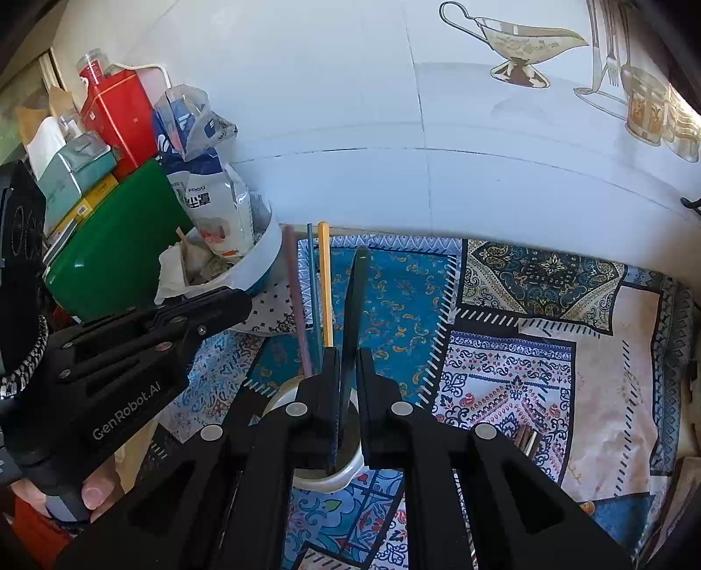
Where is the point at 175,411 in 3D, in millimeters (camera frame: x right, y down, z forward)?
(-248, 181, 316)

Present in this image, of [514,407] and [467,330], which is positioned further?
[467,330]

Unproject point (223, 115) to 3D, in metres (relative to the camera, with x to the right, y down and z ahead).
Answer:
(-0.165, -0.241, 0.292)

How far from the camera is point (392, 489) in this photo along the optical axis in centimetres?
21.0

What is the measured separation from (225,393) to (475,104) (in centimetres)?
43.9

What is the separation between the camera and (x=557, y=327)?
0.251m

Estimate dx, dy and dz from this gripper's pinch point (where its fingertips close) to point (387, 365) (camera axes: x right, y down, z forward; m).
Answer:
(0.049, 0.049, 0.167)

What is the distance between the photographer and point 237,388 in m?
0.323

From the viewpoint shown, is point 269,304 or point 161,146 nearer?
point 161,146

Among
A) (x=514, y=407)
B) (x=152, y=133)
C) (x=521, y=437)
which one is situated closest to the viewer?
(x=521, y=437)

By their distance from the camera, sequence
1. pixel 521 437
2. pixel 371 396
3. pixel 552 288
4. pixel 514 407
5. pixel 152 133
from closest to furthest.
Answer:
1. pixel 371 396
2. pixel 521 437
3. pixel 514 407
4. pixel 552 288
5. pixel 152 133

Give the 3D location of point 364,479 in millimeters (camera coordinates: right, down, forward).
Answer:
(22, 191, 223)

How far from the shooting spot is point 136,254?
348 millimetres

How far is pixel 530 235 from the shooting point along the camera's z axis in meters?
0.263

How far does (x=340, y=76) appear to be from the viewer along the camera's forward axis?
21.1 centimetres

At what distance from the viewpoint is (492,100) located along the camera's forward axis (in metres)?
0.171

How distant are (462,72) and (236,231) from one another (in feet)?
0.969

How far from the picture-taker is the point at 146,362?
0.237 feet

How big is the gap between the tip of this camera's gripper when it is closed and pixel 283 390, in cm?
10.6

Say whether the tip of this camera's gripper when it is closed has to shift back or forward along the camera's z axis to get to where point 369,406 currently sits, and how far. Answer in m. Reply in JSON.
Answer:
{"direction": "back", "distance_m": 0.047}

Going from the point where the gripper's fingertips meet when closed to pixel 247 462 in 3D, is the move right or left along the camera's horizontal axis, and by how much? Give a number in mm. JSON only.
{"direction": "left", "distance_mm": 25}

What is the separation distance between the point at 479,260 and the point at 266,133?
319 mm

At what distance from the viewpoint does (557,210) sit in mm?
218

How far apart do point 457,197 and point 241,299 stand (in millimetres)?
255

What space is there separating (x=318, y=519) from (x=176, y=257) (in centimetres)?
36.8

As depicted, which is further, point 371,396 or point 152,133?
point 152,133

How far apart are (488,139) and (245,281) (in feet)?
1.062
